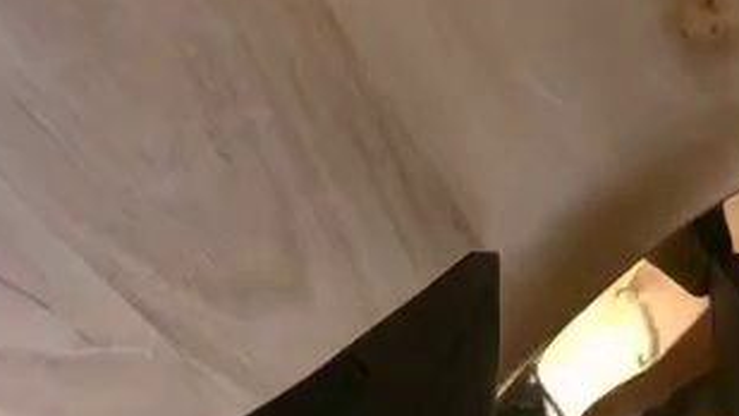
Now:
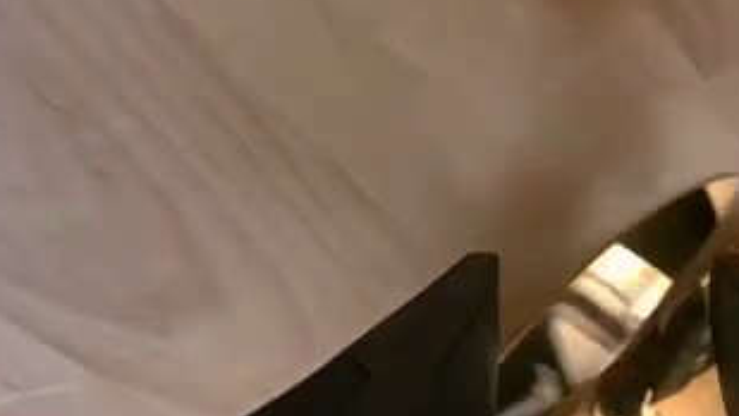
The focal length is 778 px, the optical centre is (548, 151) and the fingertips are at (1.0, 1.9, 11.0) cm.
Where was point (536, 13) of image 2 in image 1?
[669, 77]
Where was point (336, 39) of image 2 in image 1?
[475, 68]
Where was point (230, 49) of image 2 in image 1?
[375, 61]
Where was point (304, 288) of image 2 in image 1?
[384, 294]
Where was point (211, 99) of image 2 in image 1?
[346, 104]
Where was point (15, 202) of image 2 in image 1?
[142, 168]
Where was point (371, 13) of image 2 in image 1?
[513, 47]
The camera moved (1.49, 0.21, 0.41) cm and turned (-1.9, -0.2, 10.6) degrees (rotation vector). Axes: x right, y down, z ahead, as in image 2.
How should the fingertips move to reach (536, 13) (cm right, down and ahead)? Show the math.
In image 1: (669, 77)
Lens distortion: small
Without the rotation = (669, 77) rotated by (1.9, 0.2, -10.6) degrees = (654, 30)
Shift in x = 654 - 536 = 118 px
Pixels from centre = 654 - 548 = 106 px
Depth = (focal length * move right - pixels from centre * move ahead) / shift = (778 * 1.49 - 106 * 0.41) / 118 = (1159.22 - 43.46) / 118 = 1115.76 / 118 = 9.5 cm
Right of the camera = (x - centre x) * depth / focal length = (536 - 548) * 9.5 / 778 = -0.1 cm
Down from the camera = (y - centre y) * depth / focal length = (13 - 151) * 9.5 / 778 = -1.7 cm
Offset = (right, down, depth) - fingertips = (-0.1, -1.7, 9.5) - (1.0, 1.9, 11.0) = (-1.1, -3.6, -1.5) cm
Between the fingers? no
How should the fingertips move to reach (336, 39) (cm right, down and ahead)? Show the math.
In image 1: (475, 68)
Lens distortion: small
Without the rotation = (475, 68) rotated by (1.9, 0.2, -10.6) degrees = (461, 57)
Shift in x = 461 - 336 = 125 px
Pixels from centre = 461 - 548 = -87 px
Depth = (focal length * move right - pixels from centre * move ahead) / shift = (778 * 1.49 - (-87) * 0.41) / 125 = (1159.22 - (-35.67)) / 125 = 1194.89 / 125 = 9.6 cm
Right of the camera = (x - centre x) * depth / focal length = (336 - 548) * 9.6 / 778 = -2.6 cm
Down from the camera = (y - centre y) * depth / focal length = (39 - 151) * 9.6 / 778 = -1.4 cm
Offset = (right, down, depth) - fingertips = (-2.6, -1.4, 9.6) - (1.0, 1.9, 11.0) = (-3.6, -3.3, -1.4) cm
Between the fingers? no
